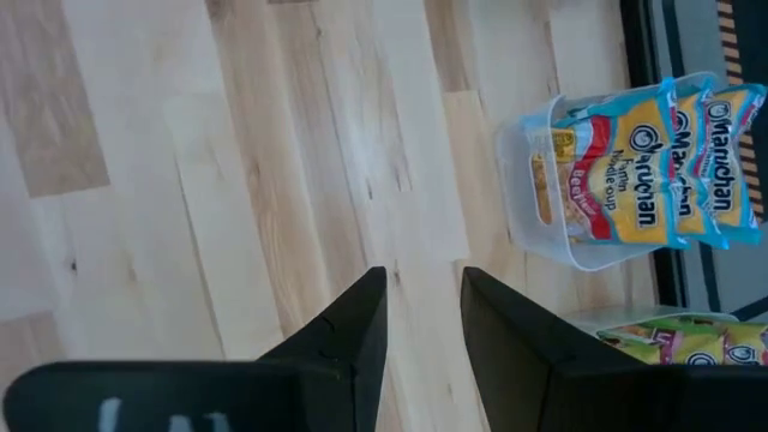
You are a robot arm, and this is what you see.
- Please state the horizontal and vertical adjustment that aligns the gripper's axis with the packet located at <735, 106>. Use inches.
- 11.1 in to the right, 1.1 in up
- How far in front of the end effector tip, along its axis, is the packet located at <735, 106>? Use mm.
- About 246 mm
